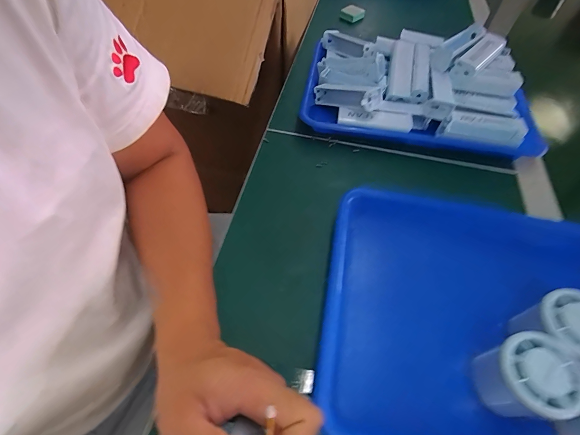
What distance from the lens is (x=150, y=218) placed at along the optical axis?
1.017ft

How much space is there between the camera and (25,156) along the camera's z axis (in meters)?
0.194

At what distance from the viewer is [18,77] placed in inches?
7.19

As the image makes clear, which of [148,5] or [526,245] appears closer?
[526,245]

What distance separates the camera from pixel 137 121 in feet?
0.930

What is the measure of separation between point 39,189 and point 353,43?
48.7 centimetres

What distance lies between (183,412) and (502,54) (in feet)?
2.021

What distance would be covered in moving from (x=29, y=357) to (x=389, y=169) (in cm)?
42.0

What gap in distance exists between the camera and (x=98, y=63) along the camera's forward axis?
23.9 centimetres

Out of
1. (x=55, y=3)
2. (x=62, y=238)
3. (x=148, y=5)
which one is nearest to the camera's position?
(x=55, y=3)

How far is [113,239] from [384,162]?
0.341 meters

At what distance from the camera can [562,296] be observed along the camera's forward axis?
0.867 ft

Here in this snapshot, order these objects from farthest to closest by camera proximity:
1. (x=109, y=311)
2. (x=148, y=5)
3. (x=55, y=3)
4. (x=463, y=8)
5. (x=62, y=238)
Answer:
(x=463, y=8) > (x=148, y=5) > (x=109, y=311) > (x=62, y=238) > (x=55, y=3)

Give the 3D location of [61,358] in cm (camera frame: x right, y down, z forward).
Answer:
(-18.0, 11.1, 25.2)

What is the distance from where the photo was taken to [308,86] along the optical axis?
495 mm

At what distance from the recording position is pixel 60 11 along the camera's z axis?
0.199 metres

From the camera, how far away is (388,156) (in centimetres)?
44.4

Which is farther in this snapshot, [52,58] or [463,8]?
[463,8]

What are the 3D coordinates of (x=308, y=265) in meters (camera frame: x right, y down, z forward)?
(0.021, 0.054, 0.362)

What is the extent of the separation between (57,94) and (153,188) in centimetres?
12.3

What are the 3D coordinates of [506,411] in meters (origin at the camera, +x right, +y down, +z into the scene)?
(0.178, 0.159, 0.263)

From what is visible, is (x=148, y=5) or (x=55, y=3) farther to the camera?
(x=148, y=5)

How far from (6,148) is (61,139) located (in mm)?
33
